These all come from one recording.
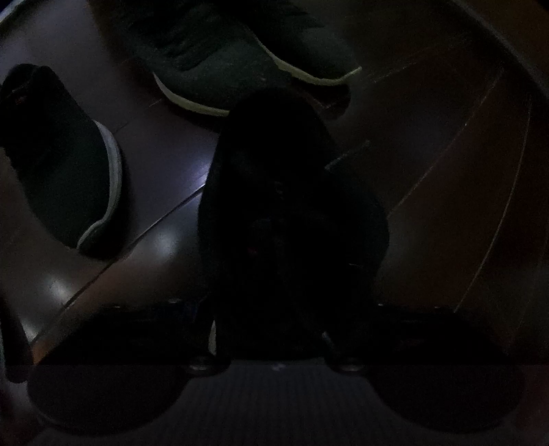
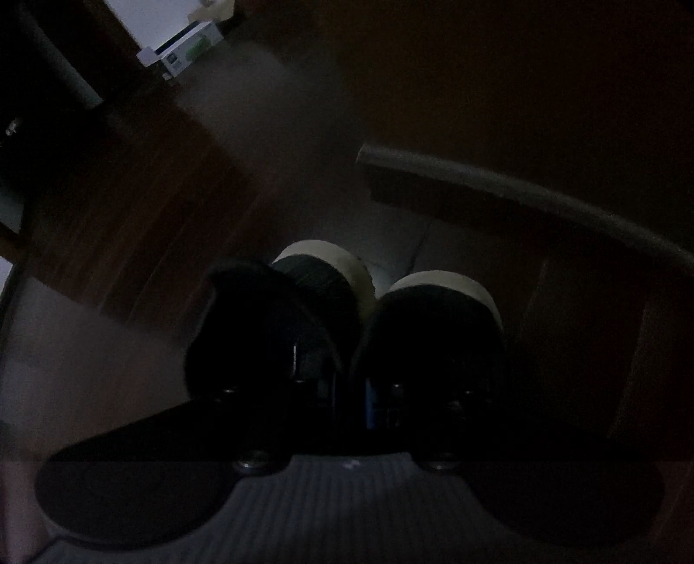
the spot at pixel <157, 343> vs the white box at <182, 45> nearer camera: The spot at pixel <157, 343>
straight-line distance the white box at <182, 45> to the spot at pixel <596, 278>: 1432 millimeters
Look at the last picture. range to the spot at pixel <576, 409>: 195 millimeters
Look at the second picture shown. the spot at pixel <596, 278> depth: 228 millimeters
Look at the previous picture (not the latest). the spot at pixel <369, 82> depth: 259 millimeters
